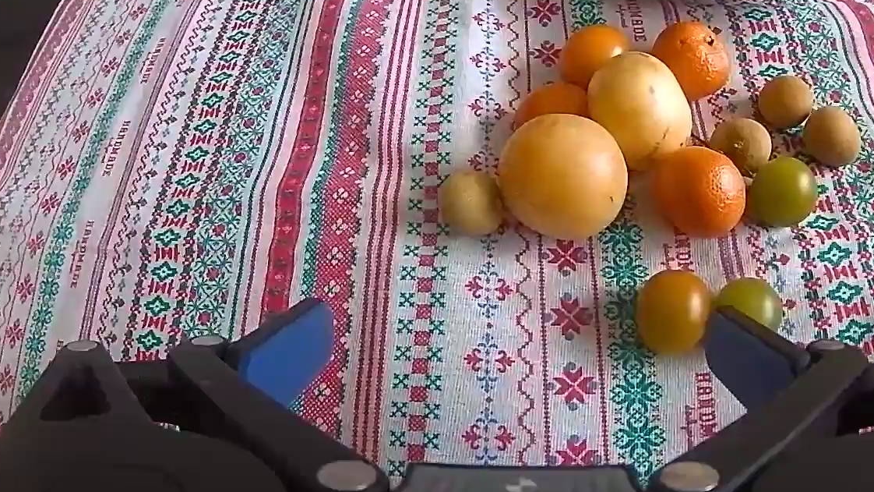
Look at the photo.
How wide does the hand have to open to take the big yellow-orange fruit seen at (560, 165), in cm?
4.9cm
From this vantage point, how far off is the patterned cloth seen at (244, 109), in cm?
28.9cm
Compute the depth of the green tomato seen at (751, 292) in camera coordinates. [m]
0.199m
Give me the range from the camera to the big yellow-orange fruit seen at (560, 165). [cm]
21.1cm
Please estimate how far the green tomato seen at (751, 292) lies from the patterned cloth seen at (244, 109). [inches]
10.3in
